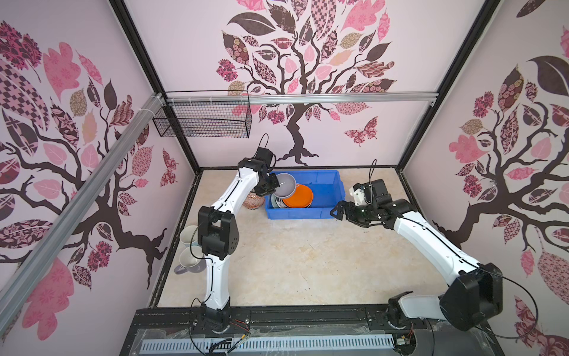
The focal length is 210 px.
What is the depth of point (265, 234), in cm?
97.0
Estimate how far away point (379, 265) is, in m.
0.88
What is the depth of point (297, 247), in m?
0.93
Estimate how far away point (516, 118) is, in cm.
64.1
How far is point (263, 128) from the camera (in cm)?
108.0
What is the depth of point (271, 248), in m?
0.94
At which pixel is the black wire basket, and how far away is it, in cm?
(172, 120), 97.7 cm
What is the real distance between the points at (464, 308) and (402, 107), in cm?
88.2
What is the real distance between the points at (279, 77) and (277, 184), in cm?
44.5
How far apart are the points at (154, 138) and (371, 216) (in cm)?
85.5
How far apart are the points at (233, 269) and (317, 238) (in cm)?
37.9
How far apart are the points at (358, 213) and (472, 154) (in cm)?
49.8
